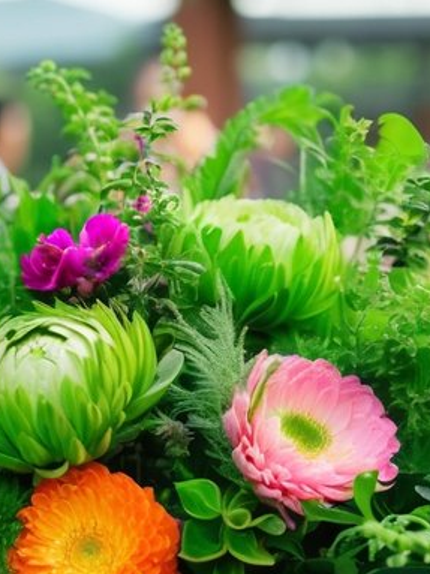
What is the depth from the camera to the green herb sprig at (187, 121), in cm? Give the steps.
Opposite edges: (138, 71), (210, 154)
Real span across the line of sight ≈ 18.9 cm
Apparent span = sqrt((210 - 138)^2 + (154 - 71)^2) = 110 px
Focal length ≈ 1670 px
Distance from the camera = focal length * real span / apparent span = 1670 * 18.9 / 110 = 286.9 cm
